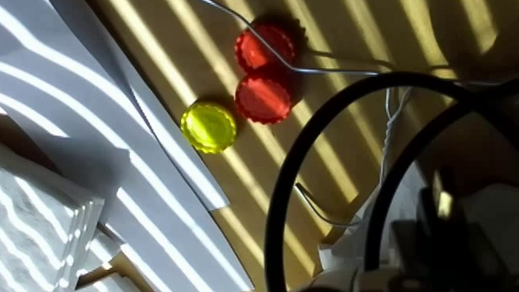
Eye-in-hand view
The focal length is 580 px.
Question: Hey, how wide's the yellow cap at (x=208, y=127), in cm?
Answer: The width of the yellow cap at (x=208, y=127) is 3.1 centimeters.

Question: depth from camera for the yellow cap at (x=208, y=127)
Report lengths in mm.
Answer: The range from the camera to the yellow cap at (x=208, y=127) is 330 millimeters.

